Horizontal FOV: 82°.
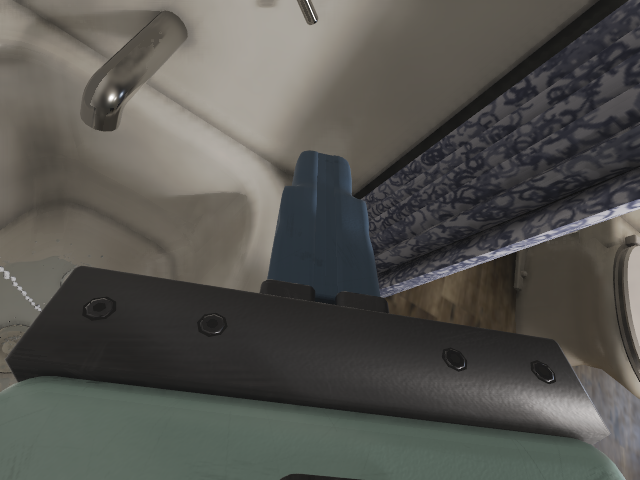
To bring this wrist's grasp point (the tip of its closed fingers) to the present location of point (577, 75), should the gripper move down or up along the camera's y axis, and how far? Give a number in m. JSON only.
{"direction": "up", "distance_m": 0.124}

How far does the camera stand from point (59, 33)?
1.846ft

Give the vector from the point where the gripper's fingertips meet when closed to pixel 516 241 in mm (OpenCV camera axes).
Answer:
(191, 25, 202)

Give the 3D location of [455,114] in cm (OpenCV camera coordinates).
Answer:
(17.3, -16.0, 46.6)

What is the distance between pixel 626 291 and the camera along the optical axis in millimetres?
1157

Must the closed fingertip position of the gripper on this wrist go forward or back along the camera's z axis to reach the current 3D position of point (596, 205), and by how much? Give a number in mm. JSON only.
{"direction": "forward", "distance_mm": 144}

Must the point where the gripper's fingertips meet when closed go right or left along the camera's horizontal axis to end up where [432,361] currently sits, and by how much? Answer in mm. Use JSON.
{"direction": "right", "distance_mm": 21}

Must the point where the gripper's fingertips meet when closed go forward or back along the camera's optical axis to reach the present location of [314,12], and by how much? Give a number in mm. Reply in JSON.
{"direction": "forward", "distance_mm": 222}

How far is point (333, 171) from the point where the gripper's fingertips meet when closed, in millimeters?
20

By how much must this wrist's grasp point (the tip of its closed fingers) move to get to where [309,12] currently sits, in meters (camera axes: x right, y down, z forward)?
(-0.010, -0.208, 0.220)

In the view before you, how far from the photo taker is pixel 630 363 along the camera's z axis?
1103mm

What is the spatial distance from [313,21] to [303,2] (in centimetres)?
2.0

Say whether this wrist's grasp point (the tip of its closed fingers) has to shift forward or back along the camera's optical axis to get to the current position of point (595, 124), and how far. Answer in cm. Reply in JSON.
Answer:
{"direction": "forward", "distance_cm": 14.7}

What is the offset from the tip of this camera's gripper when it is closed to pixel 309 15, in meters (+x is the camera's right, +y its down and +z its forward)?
(-0.010, -0.206, 0.222)

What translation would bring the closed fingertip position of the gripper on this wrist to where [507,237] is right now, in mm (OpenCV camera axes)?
(188, 21, 213)

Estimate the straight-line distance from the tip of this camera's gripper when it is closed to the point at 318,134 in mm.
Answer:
437

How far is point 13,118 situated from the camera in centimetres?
62.7

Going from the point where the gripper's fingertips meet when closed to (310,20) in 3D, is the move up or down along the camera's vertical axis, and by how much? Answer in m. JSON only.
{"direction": "up", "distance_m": 0.203}
